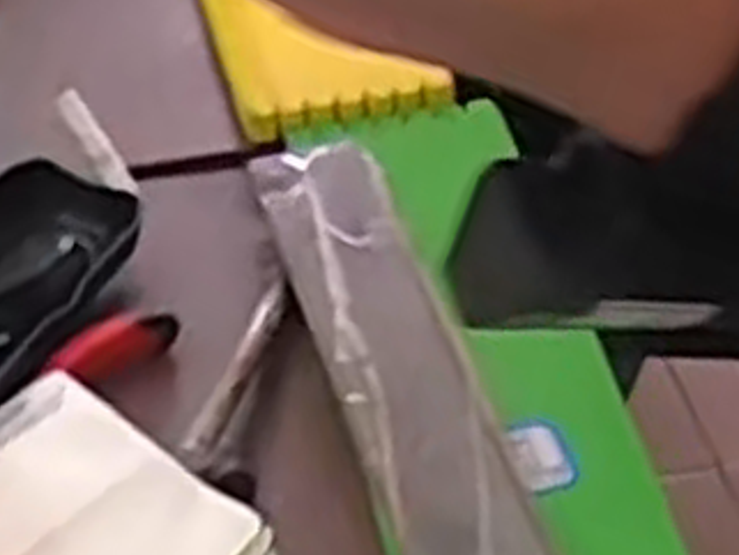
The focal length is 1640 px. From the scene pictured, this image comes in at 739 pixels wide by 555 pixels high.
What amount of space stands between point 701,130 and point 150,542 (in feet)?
0.709

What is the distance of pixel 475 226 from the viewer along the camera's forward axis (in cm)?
34.3

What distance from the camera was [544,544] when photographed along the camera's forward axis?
45.3cm

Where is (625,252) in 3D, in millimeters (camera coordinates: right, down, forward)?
(51, -5, 328)

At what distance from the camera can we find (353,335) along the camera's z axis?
516 mm

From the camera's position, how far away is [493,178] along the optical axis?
13.38 inches

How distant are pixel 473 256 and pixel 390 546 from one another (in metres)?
0.142

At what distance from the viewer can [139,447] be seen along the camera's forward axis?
1.580ft

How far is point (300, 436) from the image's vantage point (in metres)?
0.500

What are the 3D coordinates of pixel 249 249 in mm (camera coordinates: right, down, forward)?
(-41, -9, 569)

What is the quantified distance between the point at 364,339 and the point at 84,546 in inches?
4.35

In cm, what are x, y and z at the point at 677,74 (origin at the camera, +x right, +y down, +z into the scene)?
(5.6, -3.7, 30.0)

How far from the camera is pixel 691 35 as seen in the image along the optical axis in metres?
0.296

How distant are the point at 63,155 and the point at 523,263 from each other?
332 millimetres

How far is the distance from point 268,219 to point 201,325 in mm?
48

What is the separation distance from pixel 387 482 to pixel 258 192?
14.9 centimetres

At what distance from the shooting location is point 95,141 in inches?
24.09

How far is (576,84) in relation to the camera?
0.305 m
